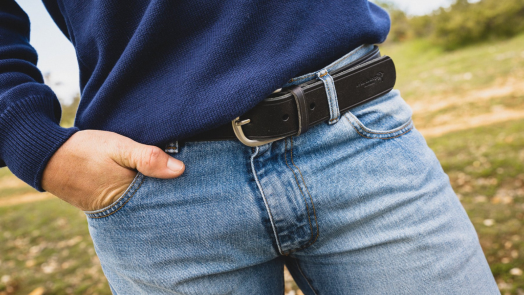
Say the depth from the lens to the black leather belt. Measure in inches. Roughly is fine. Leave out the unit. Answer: 17
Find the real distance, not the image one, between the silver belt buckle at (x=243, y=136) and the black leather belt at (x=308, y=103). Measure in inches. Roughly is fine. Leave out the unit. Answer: 3
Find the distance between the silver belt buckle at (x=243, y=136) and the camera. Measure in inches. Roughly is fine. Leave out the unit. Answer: 17
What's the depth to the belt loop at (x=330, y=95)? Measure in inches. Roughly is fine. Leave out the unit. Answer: 18
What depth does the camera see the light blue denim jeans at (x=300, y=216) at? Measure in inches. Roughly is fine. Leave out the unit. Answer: 17
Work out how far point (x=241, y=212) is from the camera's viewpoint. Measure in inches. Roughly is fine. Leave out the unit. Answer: 17
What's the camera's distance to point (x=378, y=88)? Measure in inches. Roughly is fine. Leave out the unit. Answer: 19
